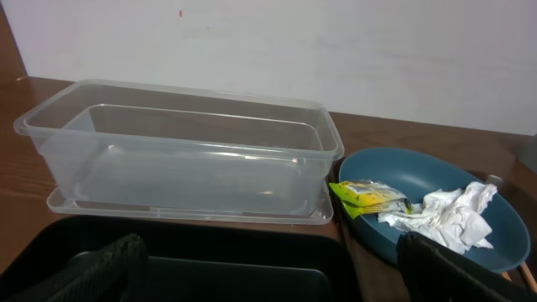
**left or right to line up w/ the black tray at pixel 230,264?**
Left for the black tray at pixel 230,264.

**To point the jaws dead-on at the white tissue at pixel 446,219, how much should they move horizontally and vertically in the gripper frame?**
Move the gripper 8.1 in to the right and 5.4 in down.

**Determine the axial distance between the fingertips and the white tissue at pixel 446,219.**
About 7.0 in, forward only.

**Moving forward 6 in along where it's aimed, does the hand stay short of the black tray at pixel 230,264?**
no

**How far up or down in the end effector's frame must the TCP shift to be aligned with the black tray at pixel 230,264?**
The gripper's vertical error to the black tray at pixel 230,264, expressed in its own frame, is 5.8 in down.

